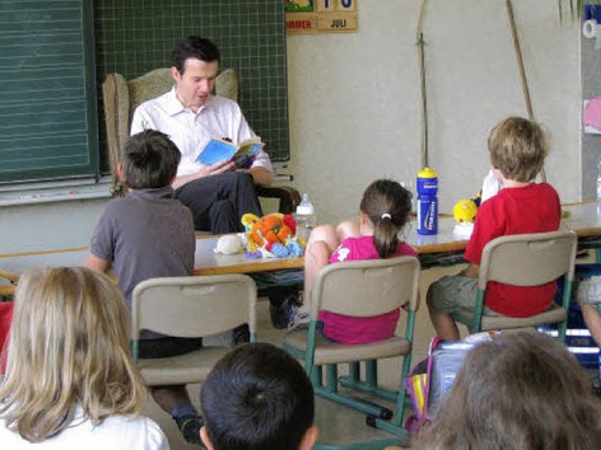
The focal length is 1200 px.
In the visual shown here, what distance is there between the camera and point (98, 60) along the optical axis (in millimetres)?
6233

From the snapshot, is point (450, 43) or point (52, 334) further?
point (450, 43)

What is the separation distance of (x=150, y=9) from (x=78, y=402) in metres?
4.32

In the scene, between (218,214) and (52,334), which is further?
(218,214)

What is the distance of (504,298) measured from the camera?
4.30m

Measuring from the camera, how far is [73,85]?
20.2ft

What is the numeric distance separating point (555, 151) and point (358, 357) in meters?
4.16

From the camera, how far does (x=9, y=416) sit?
2285 mm

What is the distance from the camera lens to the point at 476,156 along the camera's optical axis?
7.50 m

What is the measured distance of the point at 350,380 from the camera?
4685mm

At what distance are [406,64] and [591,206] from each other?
2.21 m

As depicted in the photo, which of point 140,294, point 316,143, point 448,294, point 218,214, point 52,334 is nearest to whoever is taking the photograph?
point 52,334

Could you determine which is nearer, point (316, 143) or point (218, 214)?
point (218, 214)

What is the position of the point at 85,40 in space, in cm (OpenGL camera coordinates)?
(-110, 95, -613)

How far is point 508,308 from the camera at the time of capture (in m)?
4.32

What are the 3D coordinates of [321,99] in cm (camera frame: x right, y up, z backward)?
(12, 74, -702)

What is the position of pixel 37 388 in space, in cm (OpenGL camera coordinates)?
(-50, -31, -227)

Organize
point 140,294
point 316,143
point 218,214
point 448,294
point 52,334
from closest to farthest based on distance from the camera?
point 52,334 → point 140,294 → point 448,294 → point 218,214 → point 316,143

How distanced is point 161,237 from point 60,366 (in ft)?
5.08

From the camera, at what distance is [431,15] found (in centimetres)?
721

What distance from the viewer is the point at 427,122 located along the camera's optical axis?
733 centimetres

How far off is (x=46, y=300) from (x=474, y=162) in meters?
5.46

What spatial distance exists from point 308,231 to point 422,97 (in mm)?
2923
